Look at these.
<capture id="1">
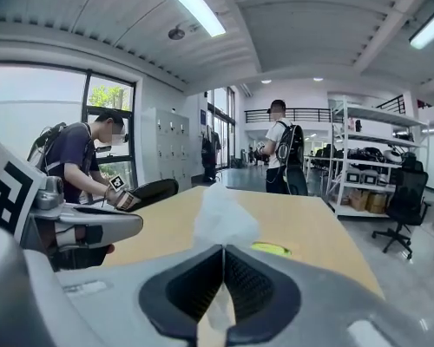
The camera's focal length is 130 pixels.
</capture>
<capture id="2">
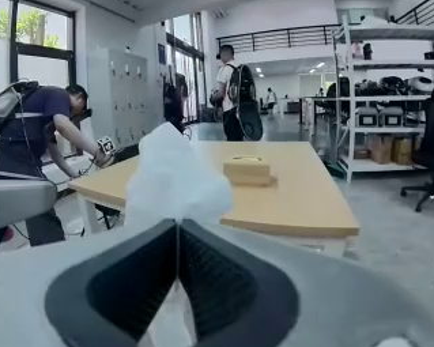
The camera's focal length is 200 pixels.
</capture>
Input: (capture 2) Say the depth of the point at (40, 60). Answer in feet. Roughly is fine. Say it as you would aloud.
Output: six feet
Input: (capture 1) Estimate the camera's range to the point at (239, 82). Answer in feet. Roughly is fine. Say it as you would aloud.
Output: eight feet
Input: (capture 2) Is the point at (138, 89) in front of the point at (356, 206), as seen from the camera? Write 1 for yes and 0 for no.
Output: 0
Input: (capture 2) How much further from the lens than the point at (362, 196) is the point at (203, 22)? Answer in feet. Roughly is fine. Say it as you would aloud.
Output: seven feet
